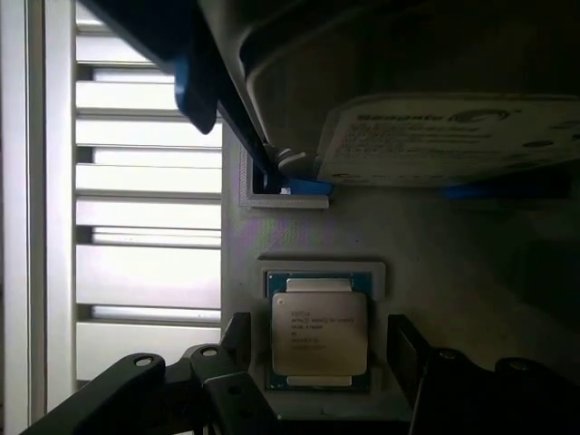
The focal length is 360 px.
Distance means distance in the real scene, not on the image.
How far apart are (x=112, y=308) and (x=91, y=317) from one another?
1.4 centimetres

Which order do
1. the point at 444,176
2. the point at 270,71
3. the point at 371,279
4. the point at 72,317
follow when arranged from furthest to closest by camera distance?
the point at 72,317
the point at 371,279
the point at 444,176
the point at 270,71

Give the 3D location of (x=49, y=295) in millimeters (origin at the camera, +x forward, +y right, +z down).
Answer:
(181, -123, 38)

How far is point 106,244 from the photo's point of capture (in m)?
0.179

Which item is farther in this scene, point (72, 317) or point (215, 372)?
point (72, 317)

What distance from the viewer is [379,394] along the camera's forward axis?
0.562ft

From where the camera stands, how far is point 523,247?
0.165 metres

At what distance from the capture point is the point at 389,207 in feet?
0.546

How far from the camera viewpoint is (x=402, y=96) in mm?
44

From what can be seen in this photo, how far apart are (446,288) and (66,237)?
188 mm

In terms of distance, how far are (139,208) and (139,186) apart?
0.011 meters

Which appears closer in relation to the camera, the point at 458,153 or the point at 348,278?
the point at 458,153

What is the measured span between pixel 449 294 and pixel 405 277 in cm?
2.2

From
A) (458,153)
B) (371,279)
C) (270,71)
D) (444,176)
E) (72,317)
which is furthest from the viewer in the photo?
(72,317)

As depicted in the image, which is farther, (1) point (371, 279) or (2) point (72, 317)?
(2) point (72, 317)

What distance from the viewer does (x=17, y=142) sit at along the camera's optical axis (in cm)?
17.6

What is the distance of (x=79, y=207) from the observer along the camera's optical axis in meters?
0.178

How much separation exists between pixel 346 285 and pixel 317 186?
1.81 inches

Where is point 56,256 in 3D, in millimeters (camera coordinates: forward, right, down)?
(179, -118, 18)

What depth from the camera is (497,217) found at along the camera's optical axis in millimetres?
165

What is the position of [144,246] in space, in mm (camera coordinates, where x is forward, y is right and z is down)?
(178, -72, 13)

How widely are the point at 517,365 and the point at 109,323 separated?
6.95 inches

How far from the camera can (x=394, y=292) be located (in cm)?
16.8
